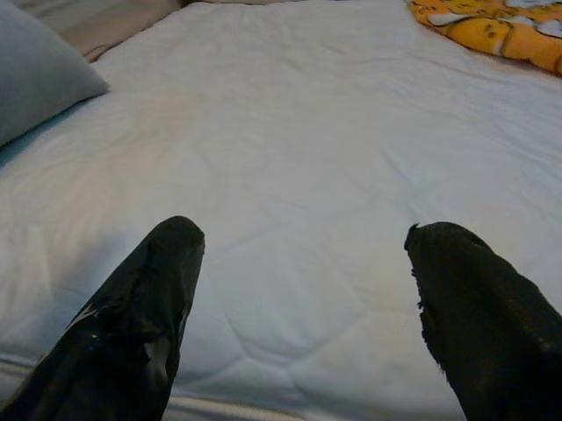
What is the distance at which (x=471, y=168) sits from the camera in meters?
0.405

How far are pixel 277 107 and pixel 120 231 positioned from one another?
0.310 meters

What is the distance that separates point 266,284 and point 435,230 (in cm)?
23.9

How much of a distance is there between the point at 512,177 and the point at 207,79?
532mm

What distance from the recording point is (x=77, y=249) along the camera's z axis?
0.362 metres

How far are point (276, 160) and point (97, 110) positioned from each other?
13.58 inches

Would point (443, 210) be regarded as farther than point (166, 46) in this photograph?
No

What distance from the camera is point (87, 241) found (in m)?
0.367

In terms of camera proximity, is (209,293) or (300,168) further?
(300,168)

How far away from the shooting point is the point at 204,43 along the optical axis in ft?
2.787

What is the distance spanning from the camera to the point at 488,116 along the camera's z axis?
49.1 centimetres

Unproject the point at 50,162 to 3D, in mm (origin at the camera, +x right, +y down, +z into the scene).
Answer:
(-303, -58, 469)

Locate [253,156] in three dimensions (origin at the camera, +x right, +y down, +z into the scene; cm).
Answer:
(-3.3, -6.5, 46.1)

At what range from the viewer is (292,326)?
29.1 centimetres

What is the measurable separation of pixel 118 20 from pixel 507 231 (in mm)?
952

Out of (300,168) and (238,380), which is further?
(300,168)

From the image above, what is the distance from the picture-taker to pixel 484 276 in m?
0.071

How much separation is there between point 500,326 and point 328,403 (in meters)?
0.257

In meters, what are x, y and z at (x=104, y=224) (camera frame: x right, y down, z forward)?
(-0.188, 0.020, 0.381)

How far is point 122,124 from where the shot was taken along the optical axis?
0.547m

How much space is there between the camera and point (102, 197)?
0.411 m

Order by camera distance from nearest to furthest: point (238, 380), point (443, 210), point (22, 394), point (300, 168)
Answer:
point (22, 394) < point (238, 380) < point (443, 210) < point (300, 168)

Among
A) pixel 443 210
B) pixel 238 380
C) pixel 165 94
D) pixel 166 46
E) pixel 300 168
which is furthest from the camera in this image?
pixel 166 46
